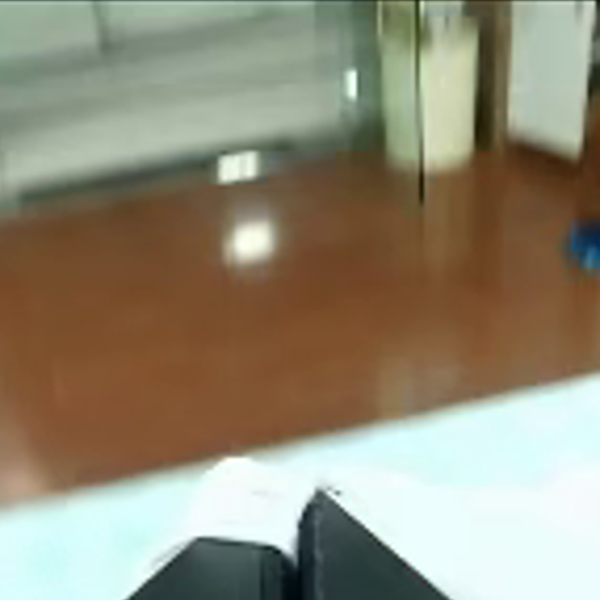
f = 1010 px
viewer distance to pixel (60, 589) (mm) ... 888
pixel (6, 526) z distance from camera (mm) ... 962
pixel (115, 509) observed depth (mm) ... 966
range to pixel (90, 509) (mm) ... 970
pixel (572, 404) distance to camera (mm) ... 1030
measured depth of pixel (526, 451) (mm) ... 982
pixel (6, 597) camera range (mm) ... 886
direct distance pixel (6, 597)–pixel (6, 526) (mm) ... 92
